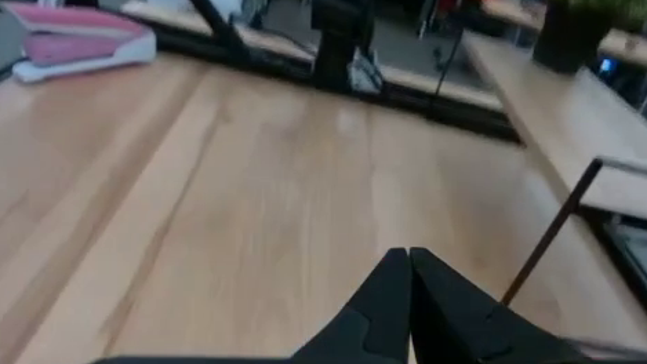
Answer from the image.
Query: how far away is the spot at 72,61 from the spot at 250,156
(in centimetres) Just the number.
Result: 24.2
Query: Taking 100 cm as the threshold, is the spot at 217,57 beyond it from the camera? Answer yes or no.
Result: no
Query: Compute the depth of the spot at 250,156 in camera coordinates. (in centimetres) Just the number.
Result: 50.6
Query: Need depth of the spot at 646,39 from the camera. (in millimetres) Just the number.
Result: 3113
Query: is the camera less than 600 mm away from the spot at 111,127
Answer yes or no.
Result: yes
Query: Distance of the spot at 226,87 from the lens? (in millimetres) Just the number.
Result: 627
